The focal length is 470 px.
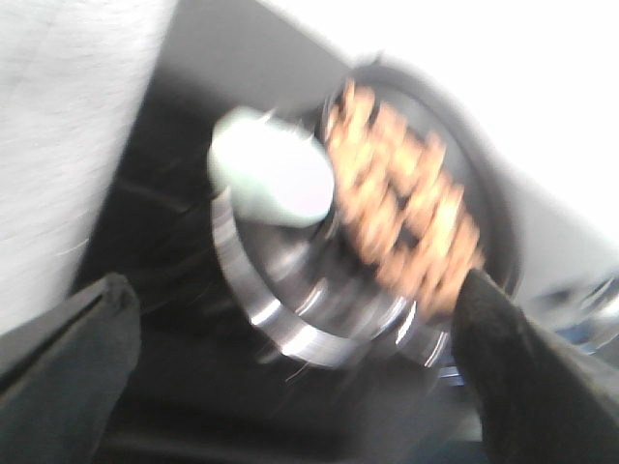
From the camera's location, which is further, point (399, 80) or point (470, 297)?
point (399, 80)

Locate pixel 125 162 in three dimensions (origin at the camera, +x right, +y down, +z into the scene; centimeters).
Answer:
(-10.2, -2.6, 26.3)

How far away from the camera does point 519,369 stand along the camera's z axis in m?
0.08

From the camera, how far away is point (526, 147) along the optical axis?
631mm

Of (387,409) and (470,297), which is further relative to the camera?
(387,409)

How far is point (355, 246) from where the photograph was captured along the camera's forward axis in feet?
0.85

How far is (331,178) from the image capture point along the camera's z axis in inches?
7.88

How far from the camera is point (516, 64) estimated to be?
537mm

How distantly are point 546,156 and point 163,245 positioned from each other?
1.920ft

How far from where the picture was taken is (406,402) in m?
0.33

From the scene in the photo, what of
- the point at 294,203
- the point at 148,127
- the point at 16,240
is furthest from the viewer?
the point at 148,127

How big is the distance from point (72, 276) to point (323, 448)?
0.545ft

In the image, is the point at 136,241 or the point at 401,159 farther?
the point at 401,159

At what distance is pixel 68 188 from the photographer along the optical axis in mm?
241

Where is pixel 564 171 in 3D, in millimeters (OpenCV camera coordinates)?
(364, -56, 685)

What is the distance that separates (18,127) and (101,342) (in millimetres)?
199

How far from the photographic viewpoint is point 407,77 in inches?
12.60

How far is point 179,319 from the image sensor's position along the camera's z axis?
0.25 m

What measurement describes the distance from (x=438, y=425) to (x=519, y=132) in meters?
0.43

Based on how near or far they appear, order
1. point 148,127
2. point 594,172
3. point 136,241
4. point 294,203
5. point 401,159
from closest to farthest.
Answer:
point 294,203
point 136,241
point 148,127
point 401,159
point 594,172

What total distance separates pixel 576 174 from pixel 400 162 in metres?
0.51

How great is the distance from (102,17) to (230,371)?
0.734 ft

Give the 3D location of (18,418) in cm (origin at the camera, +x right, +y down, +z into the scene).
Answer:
(-3.8, 2.7, 6.2)
